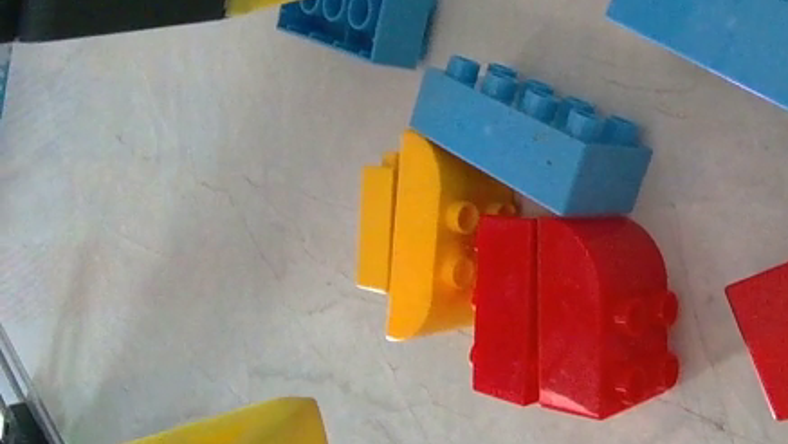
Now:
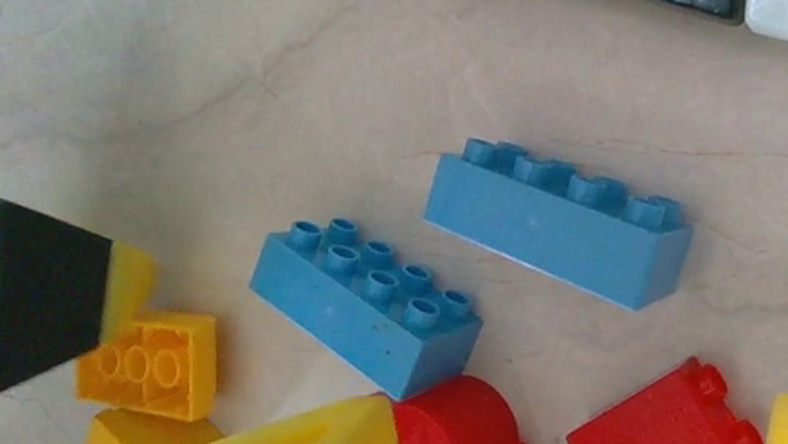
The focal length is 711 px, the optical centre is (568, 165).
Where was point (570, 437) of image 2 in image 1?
[730, 290]
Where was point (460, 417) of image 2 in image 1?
[610, 246]
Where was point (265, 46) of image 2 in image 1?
out of view
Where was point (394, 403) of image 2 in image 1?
[550, 218]
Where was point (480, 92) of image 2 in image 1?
out of view
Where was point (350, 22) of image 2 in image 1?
out of view
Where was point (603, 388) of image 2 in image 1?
[775, 248]
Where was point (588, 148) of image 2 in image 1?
out of view
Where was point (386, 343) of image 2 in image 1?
[544, 150]
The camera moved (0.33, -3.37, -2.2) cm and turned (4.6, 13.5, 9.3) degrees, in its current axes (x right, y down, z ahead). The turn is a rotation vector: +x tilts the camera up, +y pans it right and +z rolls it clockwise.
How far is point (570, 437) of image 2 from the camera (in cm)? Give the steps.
Same point in image 1: (730, 290)
Lens distortion: small
Without the rotation = (730, 290) rotated by (-4.6, -13.5, -9.3) degrees = (584, 331)
Shift in y = 331 - 437 = -106 px
Pixels from centre = 331 - 165 = 166 px
Depth = (focal length · move down - pixels from centre · move ahead) / shift = (711 · (-3.37) - 166 · (-2.2)) / (-106) = (-2396.07 - (-365.2)) / (-106) = -2030.87 / (-106) = 19.2 cm
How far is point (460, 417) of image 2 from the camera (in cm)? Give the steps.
Same point in image 1: (610, 246)
Lens distortion: small
Without the rotation = (610, 246) rotated by (-4.6, -13.5, -9.3) degrees = (459, 312)
Shift in y = 312 - 417 = -105 px
Pixels from centre = 312 - 165 = 147 px
Depth = (focal length · move down - pixels from centre · move ahead) / shift = (711 · (-3.37) - 147 · (-2.2)) / (-105) = (-2396.07 - (-323.4)) / (-105) = -2072.67 / (-105) = 19.7 cm
